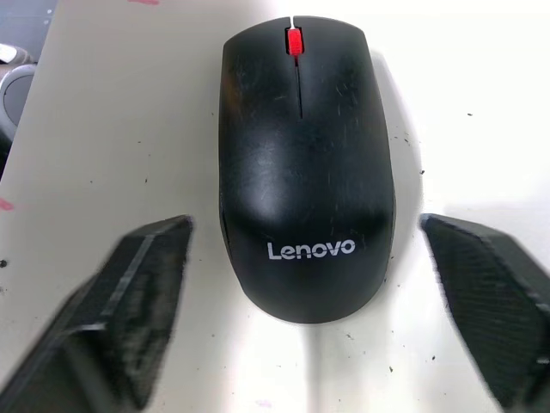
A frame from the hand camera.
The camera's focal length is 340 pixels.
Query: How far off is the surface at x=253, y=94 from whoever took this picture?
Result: 11.7 cm
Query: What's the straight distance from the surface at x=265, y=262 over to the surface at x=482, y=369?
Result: 5.9 cm
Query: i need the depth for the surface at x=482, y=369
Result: 7.3 cm
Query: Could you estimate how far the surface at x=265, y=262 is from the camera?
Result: 10.2 cm
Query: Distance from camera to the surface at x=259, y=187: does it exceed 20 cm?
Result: nope
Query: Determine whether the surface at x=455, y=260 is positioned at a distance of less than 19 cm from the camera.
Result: yep
